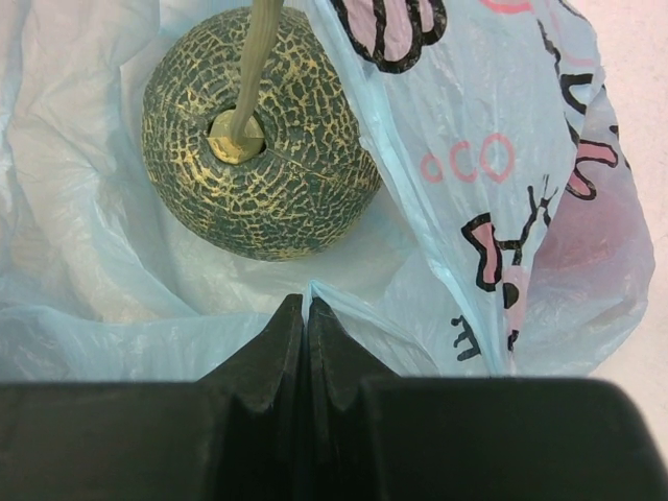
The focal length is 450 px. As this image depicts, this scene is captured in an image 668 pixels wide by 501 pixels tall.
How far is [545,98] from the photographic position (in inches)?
5.04

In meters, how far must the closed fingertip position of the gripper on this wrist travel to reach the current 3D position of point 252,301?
0.124

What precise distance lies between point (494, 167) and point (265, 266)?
171 mm

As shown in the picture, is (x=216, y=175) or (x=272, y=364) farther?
(x=216, y=175)

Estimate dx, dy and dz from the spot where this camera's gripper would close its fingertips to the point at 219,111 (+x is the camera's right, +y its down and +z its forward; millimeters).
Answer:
(-35, -73, 28)

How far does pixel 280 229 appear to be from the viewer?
199 millimetres

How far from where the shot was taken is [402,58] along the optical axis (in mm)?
111

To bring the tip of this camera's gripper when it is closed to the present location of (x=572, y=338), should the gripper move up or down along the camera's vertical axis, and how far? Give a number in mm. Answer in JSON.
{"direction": "down", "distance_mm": 24}

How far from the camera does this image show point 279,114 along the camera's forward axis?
17.8cm

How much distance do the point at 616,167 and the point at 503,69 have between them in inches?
4.75

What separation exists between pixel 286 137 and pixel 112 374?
0.132 metres

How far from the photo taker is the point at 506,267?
0.402ft

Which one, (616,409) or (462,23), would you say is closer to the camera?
(616,409)

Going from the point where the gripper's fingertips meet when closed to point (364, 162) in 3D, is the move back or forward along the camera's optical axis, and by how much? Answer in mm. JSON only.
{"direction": "forward", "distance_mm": 51}

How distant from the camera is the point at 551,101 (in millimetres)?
129

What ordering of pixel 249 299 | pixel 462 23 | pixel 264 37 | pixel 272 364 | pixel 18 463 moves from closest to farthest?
pixel 18 463 < pixel 272 364 < pixel 462 23 < pixel 264 37 < pixel 249 299

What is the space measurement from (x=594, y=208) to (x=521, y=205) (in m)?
0.108

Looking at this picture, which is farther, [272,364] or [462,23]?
[462,23]

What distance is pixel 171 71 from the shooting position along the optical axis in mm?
183

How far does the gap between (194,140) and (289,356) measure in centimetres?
12.1

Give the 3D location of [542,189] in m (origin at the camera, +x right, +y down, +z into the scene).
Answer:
(0.057, -0.017, 0.126)

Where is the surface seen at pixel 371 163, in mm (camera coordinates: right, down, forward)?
(17, -39, 205)

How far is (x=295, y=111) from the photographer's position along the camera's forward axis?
0.588 feet

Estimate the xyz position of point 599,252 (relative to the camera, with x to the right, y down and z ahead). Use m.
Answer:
(0.120, 0.001, 0.210)

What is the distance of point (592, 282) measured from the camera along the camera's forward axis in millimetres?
211

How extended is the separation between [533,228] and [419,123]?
43mm

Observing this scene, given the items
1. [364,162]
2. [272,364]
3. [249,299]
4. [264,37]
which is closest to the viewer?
[272,364]
